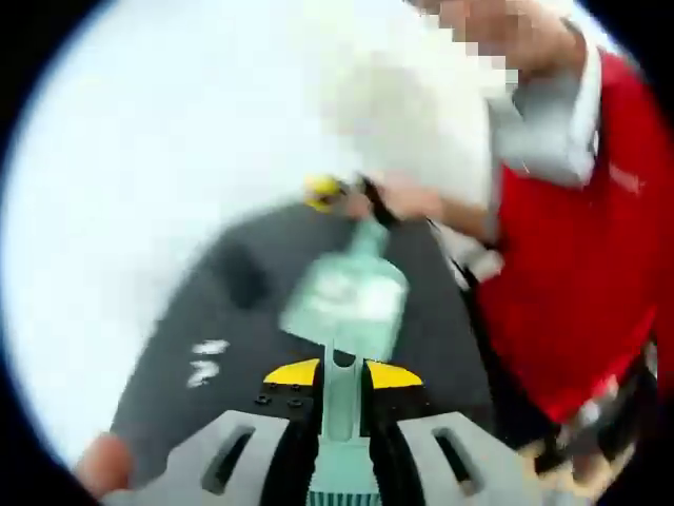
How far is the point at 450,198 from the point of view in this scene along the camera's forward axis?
0.430 meters

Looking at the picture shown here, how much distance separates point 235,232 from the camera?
71.4 centimetres

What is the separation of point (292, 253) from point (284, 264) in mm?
34

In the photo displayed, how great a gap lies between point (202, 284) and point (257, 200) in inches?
14.96

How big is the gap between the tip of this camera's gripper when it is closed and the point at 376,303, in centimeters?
15.5

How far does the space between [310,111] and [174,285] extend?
66.4 centimetres

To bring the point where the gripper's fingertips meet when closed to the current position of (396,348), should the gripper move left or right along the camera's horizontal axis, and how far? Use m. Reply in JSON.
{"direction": "right", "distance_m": 0.062}

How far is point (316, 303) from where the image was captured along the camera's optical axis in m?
0.318

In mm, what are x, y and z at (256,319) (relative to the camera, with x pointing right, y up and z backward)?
(-144, -98, -337)

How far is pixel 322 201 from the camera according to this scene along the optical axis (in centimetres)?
41.5

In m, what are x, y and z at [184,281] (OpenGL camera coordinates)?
(-0.488, -0.067, -0.553)

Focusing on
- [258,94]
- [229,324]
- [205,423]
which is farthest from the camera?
[258,94]

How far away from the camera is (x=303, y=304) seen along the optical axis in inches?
12.66

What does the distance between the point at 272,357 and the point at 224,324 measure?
14.5 cm

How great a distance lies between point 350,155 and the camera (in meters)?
0.643

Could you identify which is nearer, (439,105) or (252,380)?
(252,380)

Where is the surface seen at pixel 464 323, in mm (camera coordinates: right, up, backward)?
(142, -74, -227)

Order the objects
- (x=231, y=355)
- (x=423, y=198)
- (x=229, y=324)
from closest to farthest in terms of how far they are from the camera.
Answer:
(x=231, y=355)
(x=229, y=324)
(x=423, y=198)

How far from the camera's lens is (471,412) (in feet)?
0.481

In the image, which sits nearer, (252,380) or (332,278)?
(252,380)

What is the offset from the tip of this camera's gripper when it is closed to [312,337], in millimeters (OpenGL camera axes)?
(-39, -51, -154)

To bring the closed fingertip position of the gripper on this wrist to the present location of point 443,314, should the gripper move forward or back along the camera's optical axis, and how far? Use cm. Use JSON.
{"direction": "forward", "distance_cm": 12.2}

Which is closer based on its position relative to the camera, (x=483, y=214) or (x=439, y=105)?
(x=483, y=214)

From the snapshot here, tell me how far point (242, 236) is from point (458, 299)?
622 millimetres

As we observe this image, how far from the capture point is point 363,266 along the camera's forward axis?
32.4 centimetres

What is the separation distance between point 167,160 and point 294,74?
0.494 meters

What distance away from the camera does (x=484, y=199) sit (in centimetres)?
69.7
